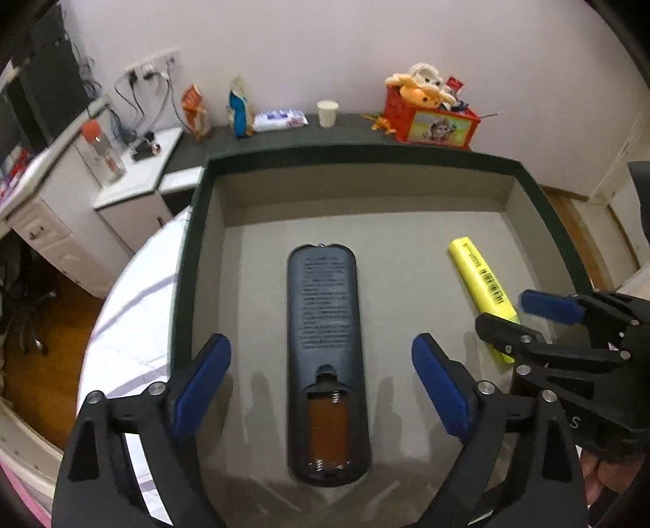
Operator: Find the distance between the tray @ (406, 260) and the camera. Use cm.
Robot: 17.7
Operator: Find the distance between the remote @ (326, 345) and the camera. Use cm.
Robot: 13.3
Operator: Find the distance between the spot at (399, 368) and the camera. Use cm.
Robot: 13.9
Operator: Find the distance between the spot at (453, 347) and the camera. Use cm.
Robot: 14.4
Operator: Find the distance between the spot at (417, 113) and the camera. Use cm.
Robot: 67.8
